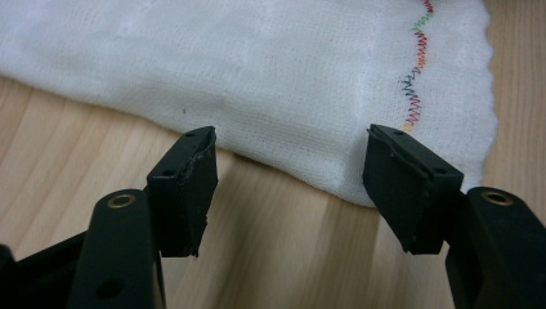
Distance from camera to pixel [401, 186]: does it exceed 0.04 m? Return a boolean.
true
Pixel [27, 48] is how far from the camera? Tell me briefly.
The depth at pixel [27, 48] is 0.129 m.
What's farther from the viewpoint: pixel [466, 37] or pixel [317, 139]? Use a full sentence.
Between pixel [466, 37] and pixel [317, 139], the greater distance from the camera belongs to pixel [466, 37].
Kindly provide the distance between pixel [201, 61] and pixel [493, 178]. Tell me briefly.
The estimated distance from pixel [493, 178] to pixel [201, 61] is 0.129 m.
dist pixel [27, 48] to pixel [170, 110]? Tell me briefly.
The distance of pixel [27, 48] from pixel [170, 110] is about 0.077 m.
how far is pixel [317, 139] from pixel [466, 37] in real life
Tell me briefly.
Going straight from pixel [466, 37] to pixel [317, 139] covers 0.090 m.
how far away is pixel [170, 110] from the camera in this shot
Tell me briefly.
The distance from the camera to pixel [170, 110] is 0.119 m.
